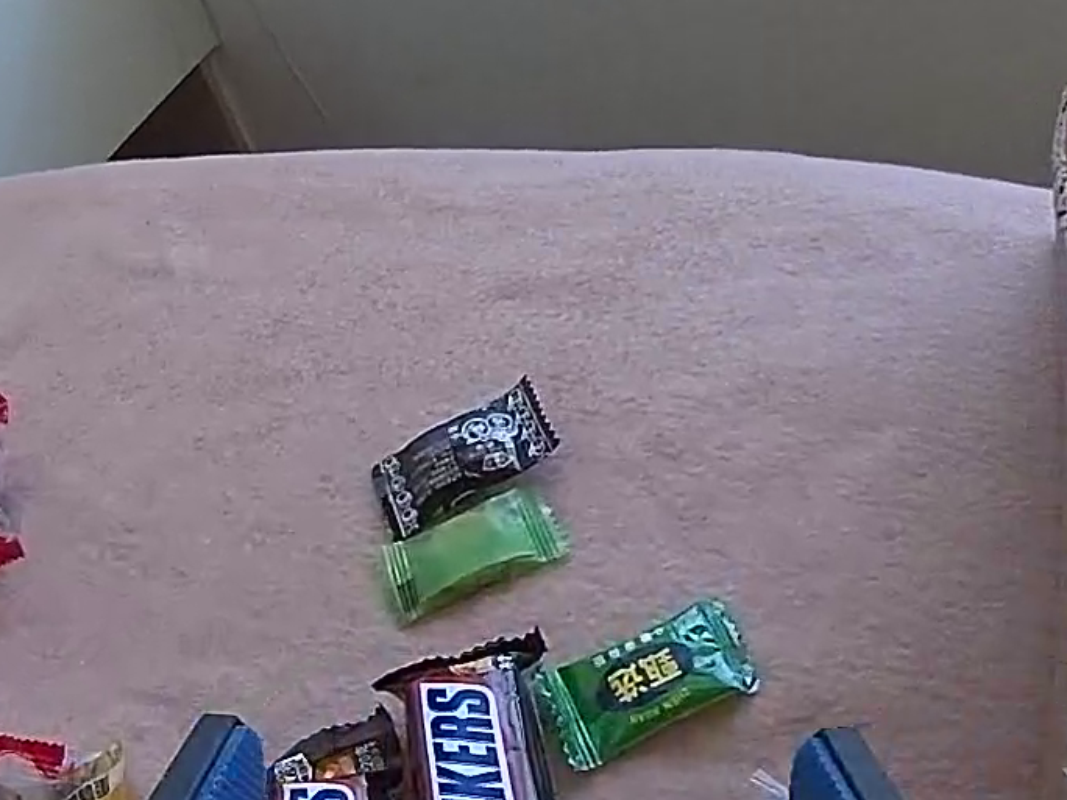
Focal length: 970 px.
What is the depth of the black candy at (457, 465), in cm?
26.2
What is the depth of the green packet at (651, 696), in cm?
22.5
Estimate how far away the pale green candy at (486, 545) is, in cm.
24.9
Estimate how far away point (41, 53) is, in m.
0.621
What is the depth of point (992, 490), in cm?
22.2
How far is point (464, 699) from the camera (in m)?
0.199
